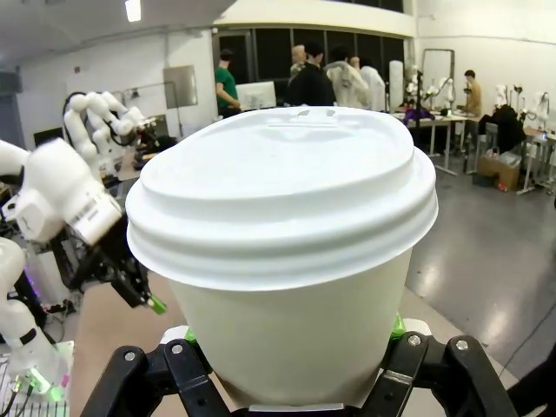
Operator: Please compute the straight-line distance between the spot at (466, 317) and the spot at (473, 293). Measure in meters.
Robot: 0.29 m.
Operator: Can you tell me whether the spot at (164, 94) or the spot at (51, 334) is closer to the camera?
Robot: The spot at (51, 334).
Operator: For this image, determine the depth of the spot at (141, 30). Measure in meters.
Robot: 5.05 m.
